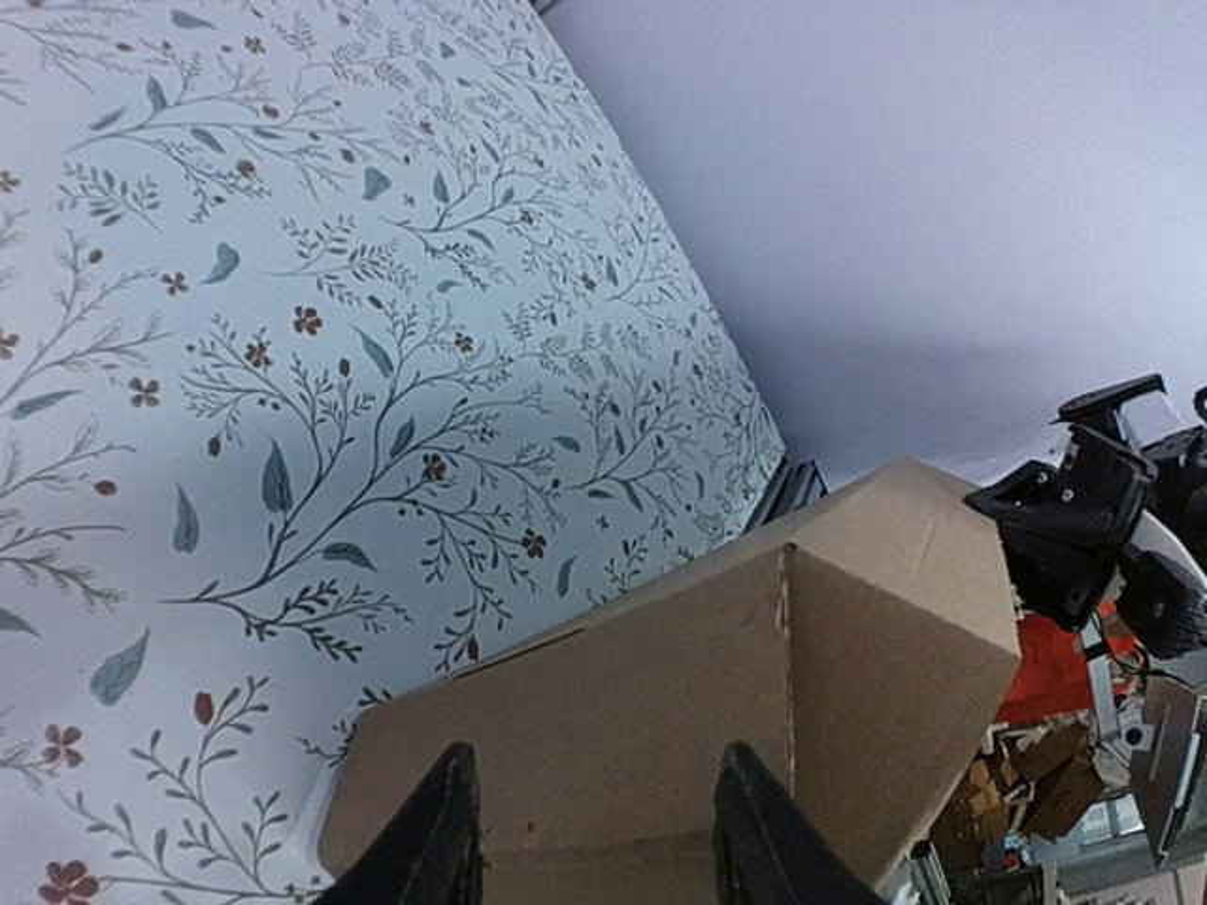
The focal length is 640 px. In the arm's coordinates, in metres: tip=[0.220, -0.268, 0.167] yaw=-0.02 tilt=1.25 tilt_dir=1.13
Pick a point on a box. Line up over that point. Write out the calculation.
Box: at (843, 641)
Going straight down, the gripper lands at: (230, 768)
Gap right in the picture: about 0.054 m
Gap up in the picture: about 0.029 m
Picture right, in the arm's axes = (cos(yaw), sin(yaw)) = (cos(-0.02), sin(-0.02)) = (1.000, -0.020)
Picture up, in the arm's axes = (-sin(yaw), cos(yaw)) = (0.020, 1.000)
Move = gap right * picture right + gap up * picture up = 0.054 * (1.000, -0.020) + 0.029 * (0.020, 1.000) = (0.055, 0.028) m
New position = tip + move = (0.220, -0.268) + (0.055, 0.028) = (0.275, -0.240) m
Length of the move = sqrt(0.055^2 + 0.028^2) = 0.062 m
Lined up to begin with (within 0.02 m)? 0.062 >= 0.02, so no
